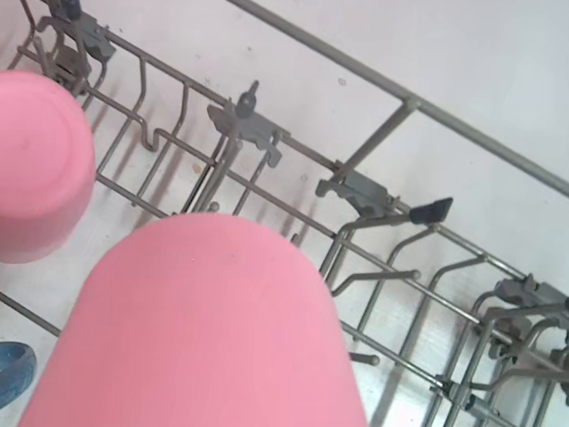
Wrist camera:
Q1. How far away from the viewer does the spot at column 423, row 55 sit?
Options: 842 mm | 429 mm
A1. 429 mm

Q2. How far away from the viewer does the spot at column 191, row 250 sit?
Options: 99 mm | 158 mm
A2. 99 mm

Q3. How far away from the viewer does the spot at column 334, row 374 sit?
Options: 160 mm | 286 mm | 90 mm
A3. 90 mm

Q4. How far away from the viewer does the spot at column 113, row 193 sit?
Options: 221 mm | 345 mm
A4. 345 mm

